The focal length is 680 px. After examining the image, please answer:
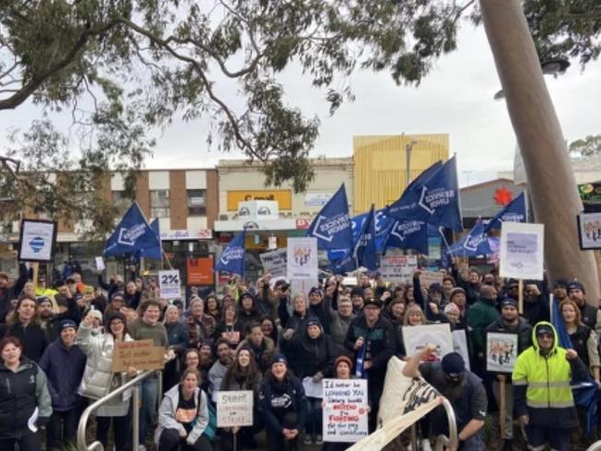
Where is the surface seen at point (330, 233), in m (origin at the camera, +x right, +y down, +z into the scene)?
(0.55, 0.16, 12.73)

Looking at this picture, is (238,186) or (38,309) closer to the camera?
(38,309)

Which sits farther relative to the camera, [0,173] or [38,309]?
[0,173]

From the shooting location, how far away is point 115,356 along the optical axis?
274 inches

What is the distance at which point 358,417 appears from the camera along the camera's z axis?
7.21m

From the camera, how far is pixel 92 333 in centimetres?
778

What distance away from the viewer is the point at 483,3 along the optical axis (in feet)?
38.7

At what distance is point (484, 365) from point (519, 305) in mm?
987

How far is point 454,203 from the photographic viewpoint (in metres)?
12.0

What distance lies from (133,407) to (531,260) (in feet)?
17.4

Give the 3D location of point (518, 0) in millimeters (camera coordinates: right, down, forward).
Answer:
(3716, -3842, 11643)

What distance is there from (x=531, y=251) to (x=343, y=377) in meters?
3.26

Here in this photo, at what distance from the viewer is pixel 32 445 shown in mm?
6725

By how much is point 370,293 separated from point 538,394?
4585 millimetres

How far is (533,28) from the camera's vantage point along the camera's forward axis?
1528cm

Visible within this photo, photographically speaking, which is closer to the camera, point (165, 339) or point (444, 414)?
point (444, 414)

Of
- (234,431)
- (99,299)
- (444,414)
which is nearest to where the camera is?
(444,414)

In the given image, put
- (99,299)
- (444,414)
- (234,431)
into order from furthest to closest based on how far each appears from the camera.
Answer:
(99,299), (234,431), (444,414)

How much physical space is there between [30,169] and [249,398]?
39.0ft

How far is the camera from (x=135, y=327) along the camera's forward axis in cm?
839

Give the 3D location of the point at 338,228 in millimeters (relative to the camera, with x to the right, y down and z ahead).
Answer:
(708, 52, 12719)

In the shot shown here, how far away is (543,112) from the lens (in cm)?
1135

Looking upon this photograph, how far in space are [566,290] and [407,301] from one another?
239 cm
